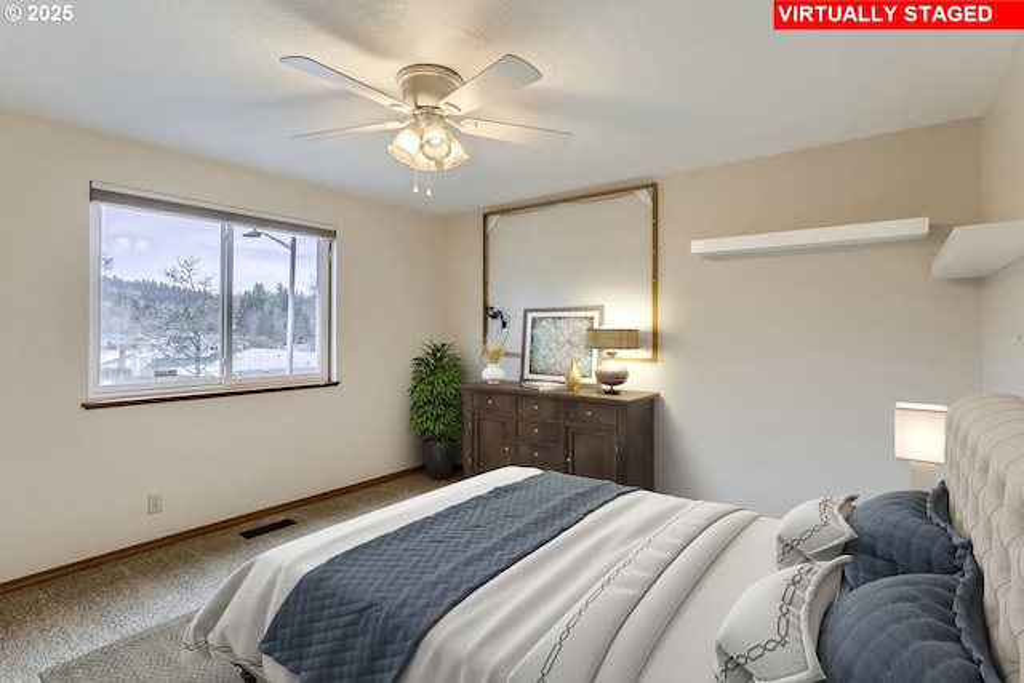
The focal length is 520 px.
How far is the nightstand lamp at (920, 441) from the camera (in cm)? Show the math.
Edges: (921, 403), (916, 489)
Actual size ≈ 36.2 cm
Apparent size = √((921 − 916)² + (489 − 403)²) = 86 px
Depth = focal length × actual size / apparent size = 520 × 36.2 / 86 = 218.9 cm
